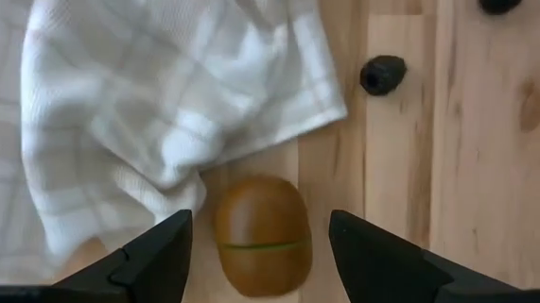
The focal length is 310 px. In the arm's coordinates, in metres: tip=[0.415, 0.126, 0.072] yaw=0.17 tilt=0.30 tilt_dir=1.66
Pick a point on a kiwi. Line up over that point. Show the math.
Kiwi: at (262, 235)
Spot straight below the gripper: (258, 207)
Error right in the picture ≈ 0.002 m
Error up in the picture ≈ -0.013 m
Picture right, in the arm's axes = (cos(yaw), sin(yaw)) = (cos(0.17), sin(0.17)) = (0.986, 0.169)
Picture up, in the arm's axes = (-sin(yaw), cos(yaw)) = (-0.169, 0.986)
Move = error right × picture right + error up × picture up = 0.002 × (0.986, 0.169) + (-0.013) × (-0.169, 0.986) = (0.004, -0.012) m
Target = tip + move = (0.415, 0.126) + (0.004, -0.012) = (0.419, 0.114) m
Length of the move = √(0.004² + (-0.012)²) = 0.013 m
Lined up to begin with (within 0.02 m)? 0.013 < 0.02, so yes
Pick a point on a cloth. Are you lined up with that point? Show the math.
Cloth: at (124, 112)
Spot straight below the gripper: (258, 207)
Error right in the picture ≈ -0.066 m
Error up in the picture ≈ 0.047 m
Picture right, in the arm's axes = (cos(yaw), sin(yaw)) = (cos(0.17), sin(0.17)) = (0.986, 0.169)
Picture up, in the arm's axes = (-sin(yaw), cos(yaw)) = (-0.169, 0.986)
Move = error right × picture right + error up × picture up = -0.066 × (0.986, 0.169) + 0.047 × (-0.169, 0.986) = (-0.073, 0.035) m
Target = tip + move = (0.415, 0.126) + (-0.073, 0.035) = (0.342, 0.161) m
Length of the move = √((-0.073)² + 0.035²) = 0.081 m
Lined up (within 0.02 m)? 0.081 ≥ 0.02, so no
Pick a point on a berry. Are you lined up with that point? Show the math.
Berry: at (382, 75)
Spot straight below the gripper: (258, 207)
Error right in the picture ≈ 0.073 m
Error up in the picture ≈ 0.072 m
Picture right, in the arm's axes = (cos(yaw), sin(yaw)) = (cos(0.17), sin(0.17)) = (0.986, 0.169)
Picture up, in the arm's axes = (-sin(yaw), cos(yaw)) = (-0.169, 0.986)
Move = error right × picture right + error up × picture up = 0.073 × (0.986, 0.169) + 0.072 × (-0.169, 0.986) = (0.060, 0.083) m
Target = tip + move = (0.415, 0.126) + (0.060, 0.083) = (0.475, 0.209) m
Length of the move = √(0.060² + 0.083²) = 0.102 m
Lined up (within 0.02 m)? 0.102 ≥ 0.02, so no
